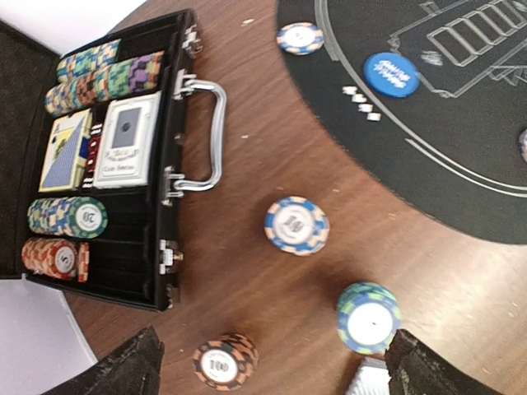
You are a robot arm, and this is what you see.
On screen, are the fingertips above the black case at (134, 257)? No
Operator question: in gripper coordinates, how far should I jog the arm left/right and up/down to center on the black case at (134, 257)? Left by 128 mm; down by 52 mm
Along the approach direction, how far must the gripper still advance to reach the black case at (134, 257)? 127 mm
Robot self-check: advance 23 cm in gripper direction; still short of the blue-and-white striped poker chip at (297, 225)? No
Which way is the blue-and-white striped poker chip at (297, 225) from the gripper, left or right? Right
